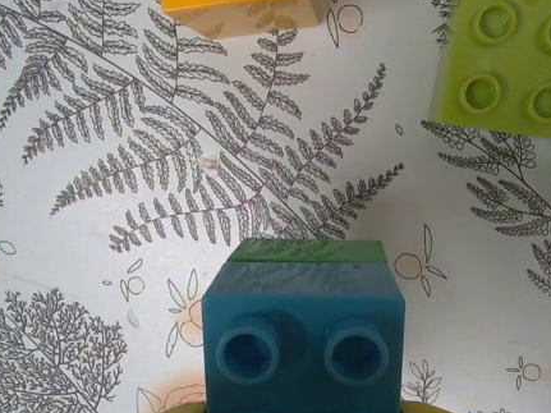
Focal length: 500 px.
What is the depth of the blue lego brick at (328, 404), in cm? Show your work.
Real size: about 3.2 cm
Endpoints: (207, 404), (399, 404)
Apparent size = 399 - 207 = 192 px
Distance = focal length * real size / apparent size = 500 * 3.2 / 192 = 8.3 cm
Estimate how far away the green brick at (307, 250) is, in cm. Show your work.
Real size: about 3.2 cm
Endpoints: (235, 250), (384, 252)
Apparent size = sqrt((384 - 235)^2 + (252 - 250)^2) = 149 px
Distance = focal length * real size / apparent size = 500 * 3.2 / 149 = 10.7 cm
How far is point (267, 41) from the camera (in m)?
0.142
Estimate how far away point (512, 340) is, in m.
0.154
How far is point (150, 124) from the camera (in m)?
0.150
